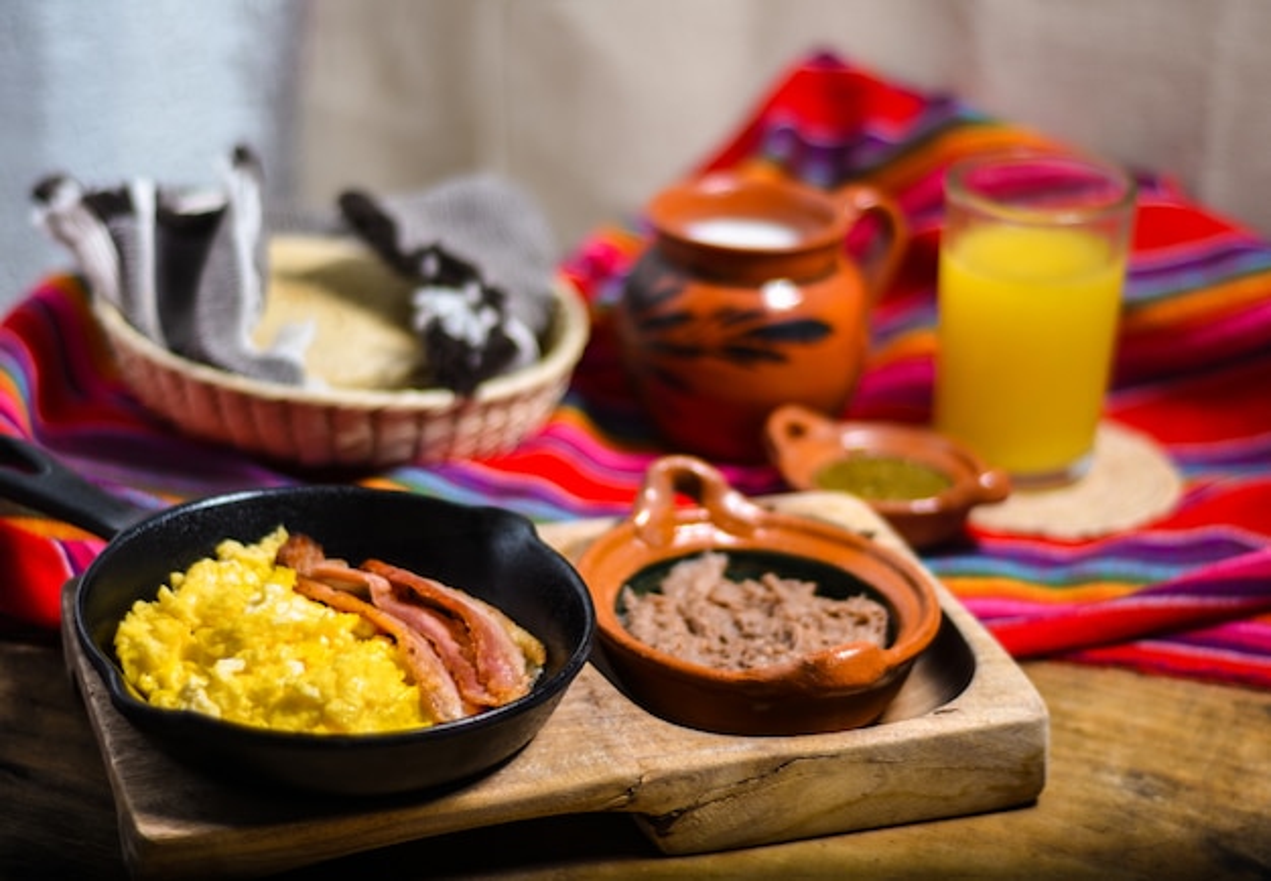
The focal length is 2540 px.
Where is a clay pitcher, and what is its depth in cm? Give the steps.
Location: (750, 305)
Edges: (654, 423), (849, 185)
Size in pixels = √((849 − 654)² + (423 − 185)²) = 308 px
Real size ≈ 13.2 cm
Distance = focal length × real size ÷ size in pixels = 2540 × 13.2 ÷ 308 = 108.9 cm
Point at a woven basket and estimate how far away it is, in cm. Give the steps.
Location: (350, 411)
Edges: (135, 394), (557, 402)
Size in pixels = √((557 − 135)² + (402 − 394)²) = 422 px
Real size ≈ 17.4 cm
Distance = focal length × real size ÷ size in pixels = 2540 × 17.4 ÷ 422 = 104.7 cm
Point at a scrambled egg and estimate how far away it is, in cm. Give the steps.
Location: (262, 650)
Edges: (128, 614), (417, 695)
Size in pixels = √((417 − 128)² + (695 − 614)²) = 300 px
Real size ≈ 9.8 cm
Distance = focal length × real size ÷ size in pixels = 2540 × 9.8 ÷ 300 = 83.0 cm
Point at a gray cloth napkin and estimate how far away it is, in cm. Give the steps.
Location: (228, 268)
Edges: (37, 220), (549, 285)
Size in pixels = √((549 − 37)² + (285 − 220)²) = 516 px
Real size ≈ 21.8 cm
Distance = focal length × real size ÷ size in pixels = 2540 × 21.8 ÷ 516 = 107.3 cm
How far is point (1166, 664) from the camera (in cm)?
96.7
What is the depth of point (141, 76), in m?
1.404
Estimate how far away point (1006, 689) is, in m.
0.879
